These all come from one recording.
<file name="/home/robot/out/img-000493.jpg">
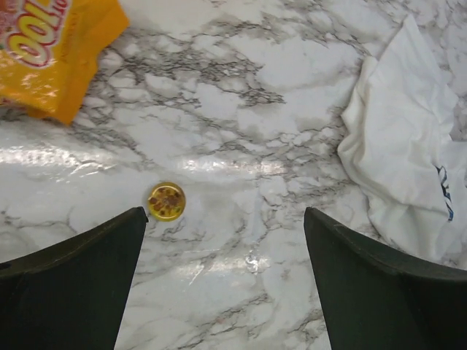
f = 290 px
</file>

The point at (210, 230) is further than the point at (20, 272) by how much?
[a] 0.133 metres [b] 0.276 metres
[b]
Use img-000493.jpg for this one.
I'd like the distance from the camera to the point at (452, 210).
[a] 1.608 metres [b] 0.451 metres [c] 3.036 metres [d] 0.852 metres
[b]
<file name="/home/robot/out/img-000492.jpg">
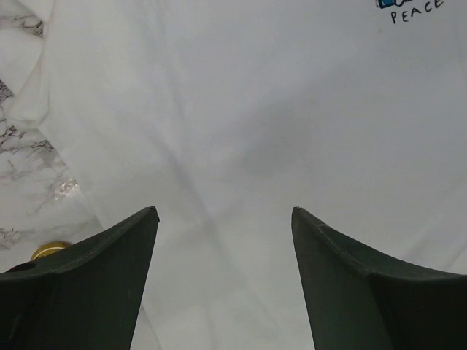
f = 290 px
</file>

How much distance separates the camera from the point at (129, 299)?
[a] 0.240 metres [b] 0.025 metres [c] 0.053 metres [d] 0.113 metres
[d]
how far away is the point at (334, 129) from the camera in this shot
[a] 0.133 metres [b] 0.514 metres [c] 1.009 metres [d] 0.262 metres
[d]
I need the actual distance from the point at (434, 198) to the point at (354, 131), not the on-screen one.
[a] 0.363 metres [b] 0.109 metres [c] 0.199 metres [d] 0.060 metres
[b]
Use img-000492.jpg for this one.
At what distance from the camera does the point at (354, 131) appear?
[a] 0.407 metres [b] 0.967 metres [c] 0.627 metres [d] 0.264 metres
[d]
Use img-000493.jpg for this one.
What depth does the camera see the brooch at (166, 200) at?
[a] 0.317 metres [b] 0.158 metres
[a]
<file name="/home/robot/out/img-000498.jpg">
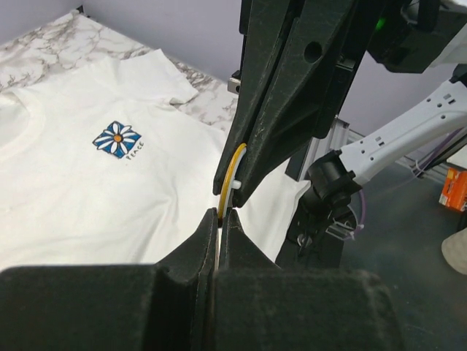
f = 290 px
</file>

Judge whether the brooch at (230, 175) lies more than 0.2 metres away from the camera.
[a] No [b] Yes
[a]
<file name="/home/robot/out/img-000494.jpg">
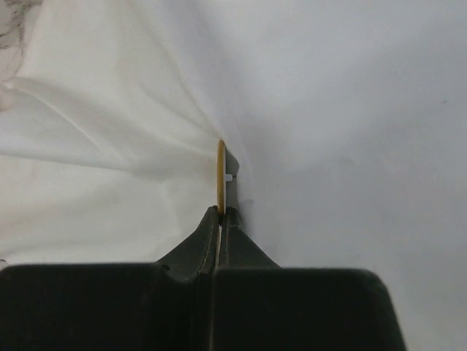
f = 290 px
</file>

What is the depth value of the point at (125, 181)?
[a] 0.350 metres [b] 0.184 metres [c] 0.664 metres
[b]
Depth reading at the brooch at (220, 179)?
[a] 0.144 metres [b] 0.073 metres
[a]
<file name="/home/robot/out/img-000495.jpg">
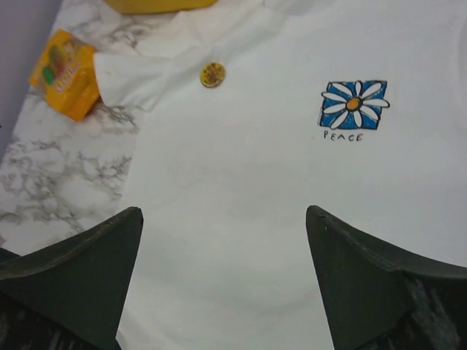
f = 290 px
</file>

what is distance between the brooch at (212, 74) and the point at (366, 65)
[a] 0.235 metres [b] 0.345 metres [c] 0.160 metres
[a]
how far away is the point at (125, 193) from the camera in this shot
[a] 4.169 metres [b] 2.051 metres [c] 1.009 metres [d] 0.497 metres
[d]
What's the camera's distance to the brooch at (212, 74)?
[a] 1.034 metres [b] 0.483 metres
[b]
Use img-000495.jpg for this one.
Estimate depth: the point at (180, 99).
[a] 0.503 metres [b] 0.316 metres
[a]
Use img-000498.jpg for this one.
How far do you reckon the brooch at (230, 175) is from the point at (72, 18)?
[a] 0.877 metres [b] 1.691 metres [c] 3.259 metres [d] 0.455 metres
[a]
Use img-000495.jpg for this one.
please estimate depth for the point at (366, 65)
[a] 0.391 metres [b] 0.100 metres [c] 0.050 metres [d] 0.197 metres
[a]
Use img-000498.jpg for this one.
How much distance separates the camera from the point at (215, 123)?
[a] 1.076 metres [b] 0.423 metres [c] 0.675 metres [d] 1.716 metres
[c]
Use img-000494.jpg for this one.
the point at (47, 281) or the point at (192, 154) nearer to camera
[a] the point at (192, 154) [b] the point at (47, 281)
[b]
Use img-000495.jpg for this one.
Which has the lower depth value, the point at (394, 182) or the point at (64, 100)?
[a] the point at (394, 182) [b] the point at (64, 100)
[a]
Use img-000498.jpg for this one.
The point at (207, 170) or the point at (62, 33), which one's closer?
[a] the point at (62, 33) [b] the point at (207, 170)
[b]
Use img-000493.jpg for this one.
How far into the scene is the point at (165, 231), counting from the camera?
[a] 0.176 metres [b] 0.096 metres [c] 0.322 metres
[c]
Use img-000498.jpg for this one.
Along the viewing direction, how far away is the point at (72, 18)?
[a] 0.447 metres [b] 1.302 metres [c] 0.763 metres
[c]
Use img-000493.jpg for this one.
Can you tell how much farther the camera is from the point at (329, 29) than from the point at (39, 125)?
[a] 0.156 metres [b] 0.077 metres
[a]
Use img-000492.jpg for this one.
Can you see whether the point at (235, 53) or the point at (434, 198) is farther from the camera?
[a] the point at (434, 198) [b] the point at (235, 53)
[a]
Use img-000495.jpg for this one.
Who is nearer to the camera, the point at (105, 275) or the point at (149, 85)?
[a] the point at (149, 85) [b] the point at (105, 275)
[b]
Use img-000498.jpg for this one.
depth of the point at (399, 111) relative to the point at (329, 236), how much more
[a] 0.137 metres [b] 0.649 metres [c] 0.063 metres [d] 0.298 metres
[a]
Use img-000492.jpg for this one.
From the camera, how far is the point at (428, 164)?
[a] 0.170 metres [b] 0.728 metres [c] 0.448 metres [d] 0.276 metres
[d]
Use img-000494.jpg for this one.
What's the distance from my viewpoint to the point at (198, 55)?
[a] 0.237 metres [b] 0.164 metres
[b]
